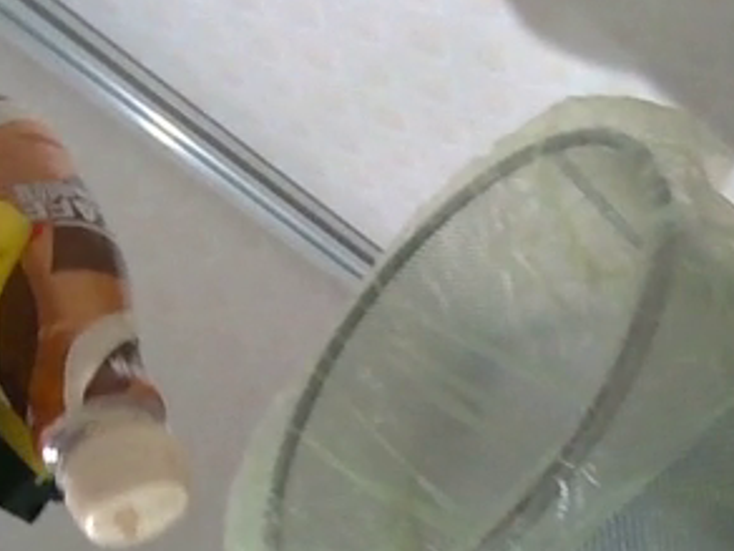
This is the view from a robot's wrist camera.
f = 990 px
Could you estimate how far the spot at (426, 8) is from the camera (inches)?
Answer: 27 inches.
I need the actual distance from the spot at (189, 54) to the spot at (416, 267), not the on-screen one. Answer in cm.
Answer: 37 centimetres.
